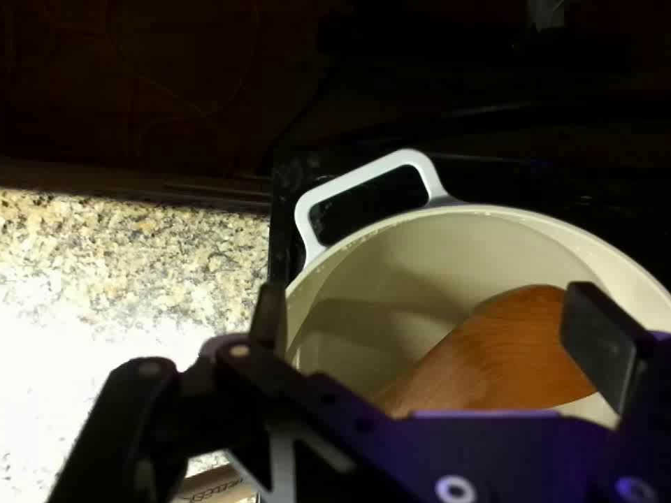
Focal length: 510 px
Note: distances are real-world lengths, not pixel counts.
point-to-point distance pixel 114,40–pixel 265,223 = 114 cm
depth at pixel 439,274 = 37 cm
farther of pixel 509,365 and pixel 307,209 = Pixel 509,365
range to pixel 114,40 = 133 cm
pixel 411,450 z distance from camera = 8 cm
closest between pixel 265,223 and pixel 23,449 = Pixel 265,223
